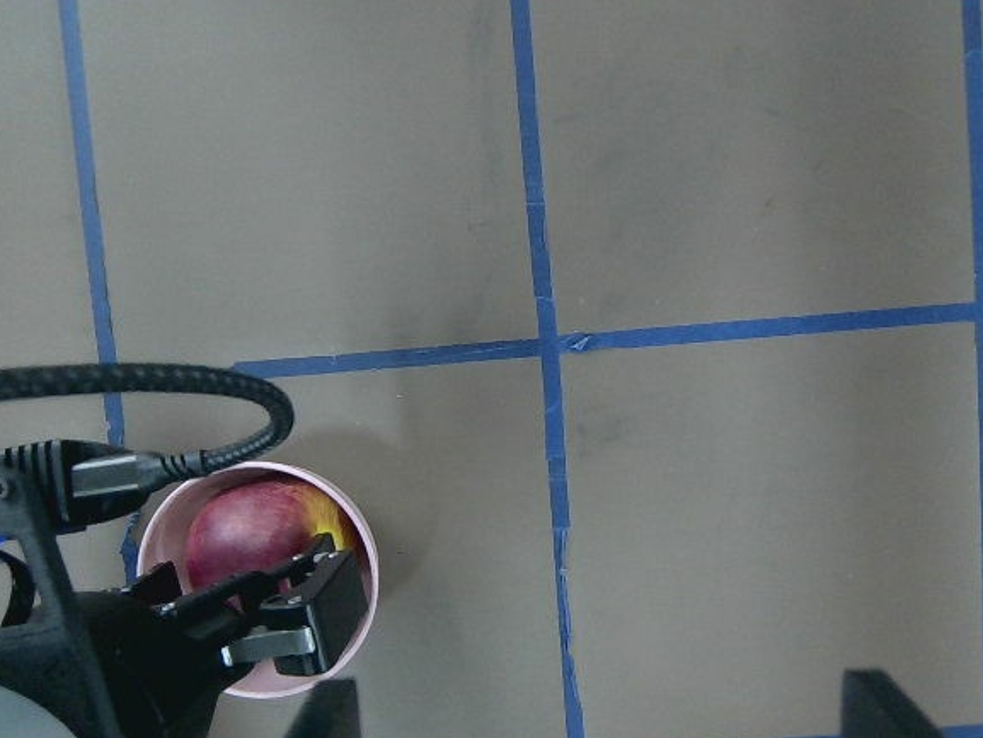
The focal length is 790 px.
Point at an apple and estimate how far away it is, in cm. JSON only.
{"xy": [266, 520], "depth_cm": 37.0}
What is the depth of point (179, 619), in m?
0.26
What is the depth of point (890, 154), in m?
0.41
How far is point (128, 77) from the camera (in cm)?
41.8
